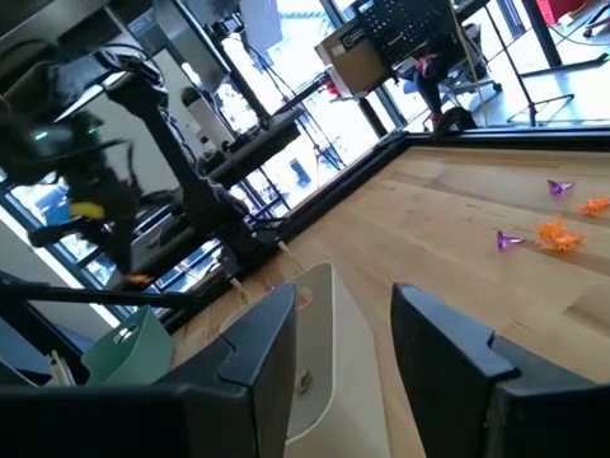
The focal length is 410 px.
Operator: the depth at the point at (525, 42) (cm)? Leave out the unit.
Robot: 332.4
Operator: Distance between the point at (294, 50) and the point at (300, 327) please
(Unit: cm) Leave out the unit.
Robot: 343.4
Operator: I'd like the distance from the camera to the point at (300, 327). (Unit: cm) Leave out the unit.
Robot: 42.7
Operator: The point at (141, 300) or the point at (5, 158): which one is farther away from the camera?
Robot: point at (141, 300)
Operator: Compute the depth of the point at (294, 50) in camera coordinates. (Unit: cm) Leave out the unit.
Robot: 346.2
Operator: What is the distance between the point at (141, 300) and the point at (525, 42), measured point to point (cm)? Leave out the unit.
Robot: 372.2
